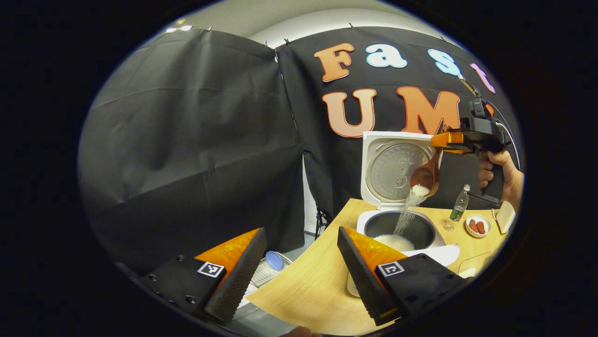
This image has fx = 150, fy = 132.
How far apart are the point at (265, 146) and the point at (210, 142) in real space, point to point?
31.8 centimetres
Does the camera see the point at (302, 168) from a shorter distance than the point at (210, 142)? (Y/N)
N
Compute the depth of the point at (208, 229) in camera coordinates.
52.9 centimetres
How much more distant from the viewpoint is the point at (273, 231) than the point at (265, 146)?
15.0 centimetres
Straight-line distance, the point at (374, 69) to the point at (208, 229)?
125.0 centimetres
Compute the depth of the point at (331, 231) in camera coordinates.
57.4 centimetres
